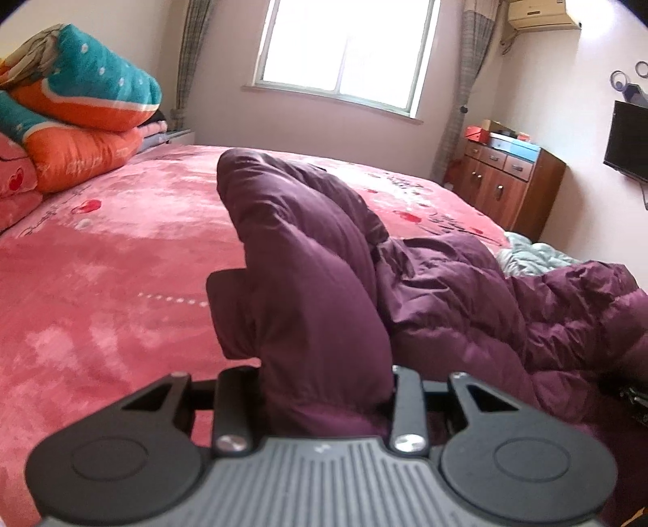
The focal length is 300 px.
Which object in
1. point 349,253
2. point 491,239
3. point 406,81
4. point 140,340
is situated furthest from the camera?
point 406,81

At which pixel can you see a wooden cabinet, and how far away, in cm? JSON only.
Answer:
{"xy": [506, 182], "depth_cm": 154.0}

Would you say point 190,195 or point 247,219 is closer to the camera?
point 247,219

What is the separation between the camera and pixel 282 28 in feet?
5.55

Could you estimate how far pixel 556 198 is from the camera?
4.518 feet

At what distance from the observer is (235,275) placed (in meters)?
0.10

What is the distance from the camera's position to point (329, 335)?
0.291ft

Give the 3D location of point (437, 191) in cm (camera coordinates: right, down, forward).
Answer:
(53.4, -42.4, 126.5)

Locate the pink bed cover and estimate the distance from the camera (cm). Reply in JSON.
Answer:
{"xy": [101, 283], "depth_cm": 35.5}

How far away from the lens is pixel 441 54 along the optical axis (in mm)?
1756

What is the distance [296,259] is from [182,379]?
0.174ft

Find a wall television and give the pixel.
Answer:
[627,142]

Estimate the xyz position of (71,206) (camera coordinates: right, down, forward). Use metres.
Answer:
(-0.594, -0.182, 0.511)

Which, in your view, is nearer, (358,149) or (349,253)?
(349,253)

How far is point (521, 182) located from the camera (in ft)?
4.61

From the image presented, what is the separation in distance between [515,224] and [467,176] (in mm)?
680

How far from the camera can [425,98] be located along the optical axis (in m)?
1.97

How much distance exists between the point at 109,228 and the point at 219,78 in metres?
2.02

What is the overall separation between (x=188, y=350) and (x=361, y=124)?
2.27m

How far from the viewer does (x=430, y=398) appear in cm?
8.6
